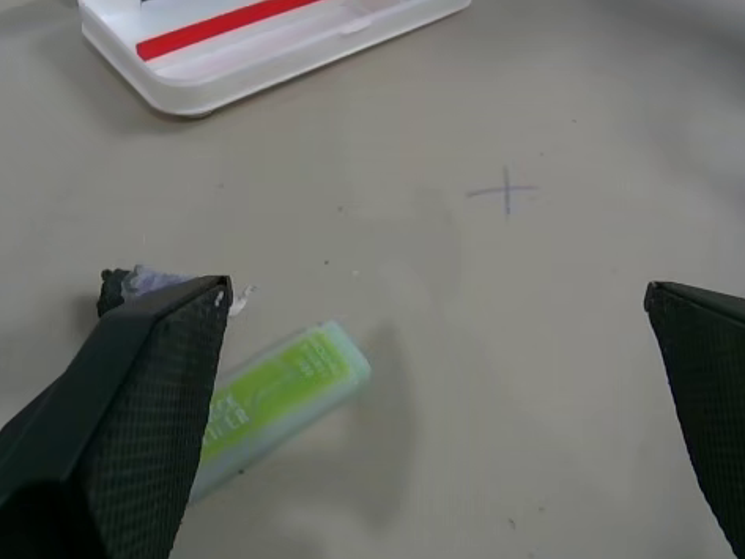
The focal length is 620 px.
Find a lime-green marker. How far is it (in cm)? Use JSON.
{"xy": [307, 375], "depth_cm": 18.1}
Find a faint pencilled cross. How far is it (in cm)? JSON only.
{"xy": [506, 188], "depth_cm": 25.2}
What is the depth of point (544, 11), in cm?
34.7
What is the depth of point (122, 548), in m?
0.06
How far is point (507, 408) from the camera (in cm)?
19.1
